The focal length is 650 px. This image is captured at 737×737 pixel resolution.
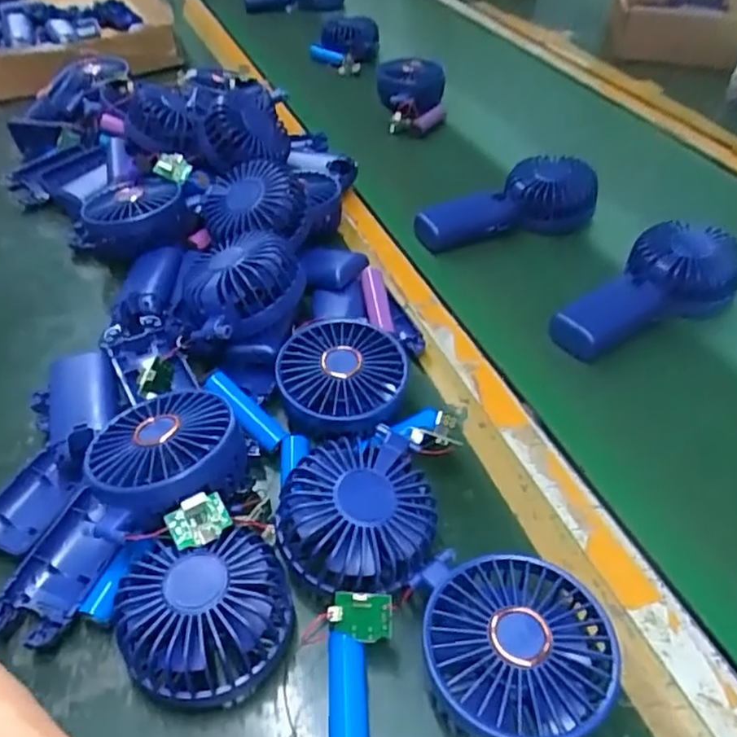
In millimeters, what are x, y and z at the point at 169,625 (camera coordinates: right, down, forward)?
(-93, 121, 301)

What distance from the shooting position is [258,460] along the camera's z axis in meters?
0.420

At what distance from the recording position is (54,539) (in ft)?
1.225

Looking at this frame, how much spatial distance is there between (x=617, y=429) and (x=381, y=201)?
539 millimetres

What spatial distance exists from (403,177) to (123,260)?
44.3 centimetres

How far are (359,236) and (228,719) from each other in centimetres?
43.5

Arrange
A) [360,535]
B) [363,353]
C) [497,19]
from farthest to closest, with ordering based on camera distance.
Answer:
1. [497,19]
2. [363,353]
3. [360,535]

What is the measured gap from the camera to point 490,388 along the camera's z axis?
0.476 m

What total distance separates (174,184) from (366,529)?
400mm

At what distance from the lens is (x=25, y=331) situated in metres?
0.527

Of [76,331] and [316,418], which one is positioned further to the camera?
[76,331]

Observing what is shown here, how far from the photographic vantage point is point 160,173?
598mm

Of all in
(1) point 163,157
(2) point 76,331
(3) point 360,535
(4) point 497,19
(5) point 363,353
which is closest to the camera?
(3) point 360,535

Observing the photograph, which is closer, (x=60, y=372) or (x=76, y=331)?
(x=60, y=372)

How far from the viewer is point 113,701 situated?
318 mm

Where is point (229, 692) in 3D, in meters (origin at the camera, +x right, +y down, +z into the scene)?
(-0.067, 0.155, 0.307)

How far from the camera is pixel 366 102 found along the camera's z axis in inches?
39.97

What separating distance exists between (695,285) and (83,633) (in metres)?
0.506

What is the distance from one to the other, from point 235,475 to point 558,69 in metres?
0.857

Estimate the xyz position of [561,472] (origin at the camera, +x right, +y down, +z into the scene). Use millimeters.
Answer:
(124, 67, 424)

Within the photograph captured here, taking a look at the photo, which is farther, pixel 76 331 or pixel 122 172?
pixel 122 172

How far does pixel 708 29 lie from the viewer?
3.807 feet

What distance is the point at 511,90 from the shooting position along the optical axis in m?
0.938
